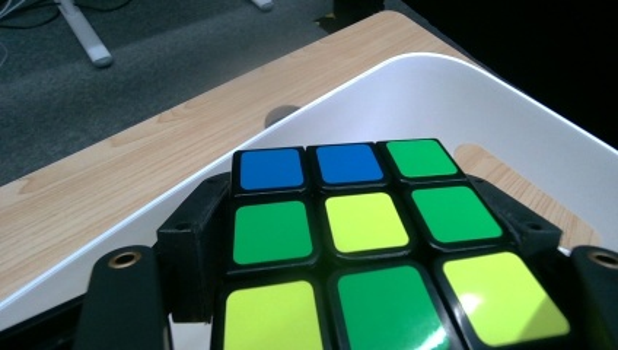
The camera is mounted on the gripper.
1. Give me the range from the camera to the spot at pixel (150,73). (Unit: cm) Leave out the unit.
121.8
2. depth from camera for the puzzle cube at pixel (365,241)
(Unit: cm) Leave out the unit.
7.0
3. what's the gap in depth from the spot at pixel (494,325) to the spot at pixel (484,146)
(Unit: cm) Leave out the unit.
11.5
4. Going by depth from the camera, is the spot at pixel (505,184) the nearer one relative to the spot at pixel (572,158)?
No.
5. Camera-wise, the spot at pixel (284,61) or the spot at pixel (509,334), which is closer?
spot at pixel (509,334)
